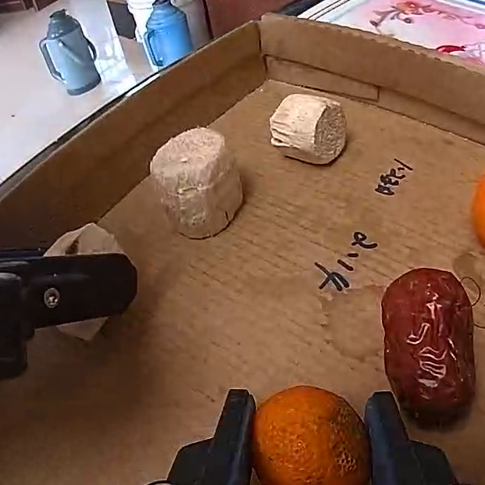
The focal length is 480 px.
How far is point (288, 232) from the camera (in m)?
0.177
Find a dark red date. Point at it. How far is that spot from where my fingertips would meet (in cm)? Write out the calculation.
Where the fingertips would meet: at (309, 410), depth ≈ 12.9 cm
Dark red date: at (427, 312), depth ≈ 12.4 cm
Forward = object depth - fingertip depth = 12.4 - 12.9 = -0.5 cm
Right of the fingertips ≈ 3.1 cm
Down from the fingertips ≈ -2.7 cm
Distance = √(forward² + right² + down²) = √((-0.5)² + 3.1² + (-2.7)²) = 4.1 cm
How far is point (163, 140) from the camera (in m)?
0.210
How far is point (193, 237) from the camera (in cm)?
17.9
